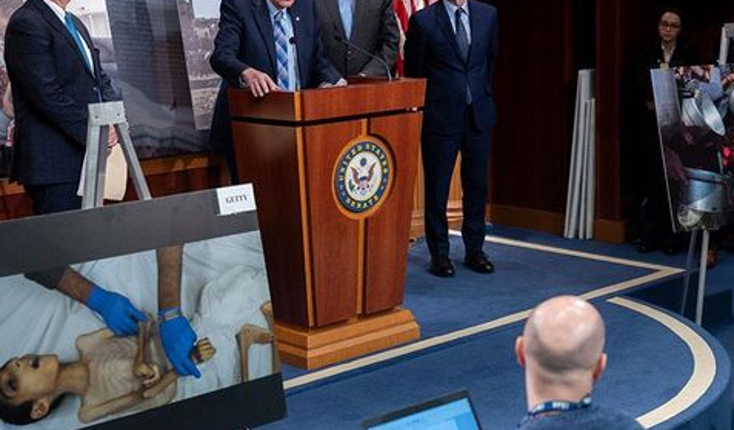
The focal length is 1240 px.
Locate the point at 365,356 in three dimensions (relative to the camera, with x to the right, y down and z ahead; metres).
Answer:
(-0.01, 0.55, 4.79)

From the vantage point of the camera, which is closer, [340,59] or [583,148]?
[340,59]

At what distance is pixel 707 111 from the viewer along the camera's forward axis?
521cm

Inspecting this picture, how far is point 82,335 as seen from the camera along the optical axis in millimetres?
2909

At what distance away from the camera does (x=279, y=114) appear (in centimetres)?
444

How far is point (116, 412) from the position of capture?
9.77 feet

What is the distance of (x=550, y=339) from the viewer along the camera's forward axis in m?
2.05

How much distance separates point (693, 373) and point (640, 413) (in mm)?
493

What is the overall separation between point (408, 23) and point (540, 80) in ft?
5.50

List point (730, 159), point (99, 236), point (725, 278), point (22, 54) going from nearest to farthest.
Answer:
point (99, 236), point (22, 54), point (730, 159), point (725, 278)

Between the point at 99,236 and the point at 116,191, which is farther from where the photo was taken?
the point at 116,191

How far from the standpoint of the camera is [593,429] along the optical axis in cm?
203

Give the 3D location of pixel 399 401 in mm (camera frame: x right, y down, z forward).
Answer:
(112, 645, 4301)

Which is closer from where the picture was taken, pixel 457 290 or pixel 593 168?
pixel 457 290

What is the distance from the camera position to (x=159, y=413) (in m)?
3.05

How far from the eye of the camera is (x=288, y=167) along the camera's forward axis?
446 centimetres

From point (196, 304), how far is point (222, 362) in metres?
0.17

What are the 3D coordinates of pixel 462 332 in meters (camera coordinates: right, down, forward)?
(0.39, 0.48, 5.13)

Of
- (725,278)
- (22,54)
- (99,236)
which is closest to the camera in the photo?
(99,236)

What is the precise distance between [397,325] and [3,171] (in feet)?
6.71

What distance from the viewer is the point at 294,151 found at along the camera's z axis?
4.41m

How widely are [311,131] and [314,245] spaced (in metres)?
0.43

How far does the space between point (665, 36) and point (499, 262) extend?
1.70 metres
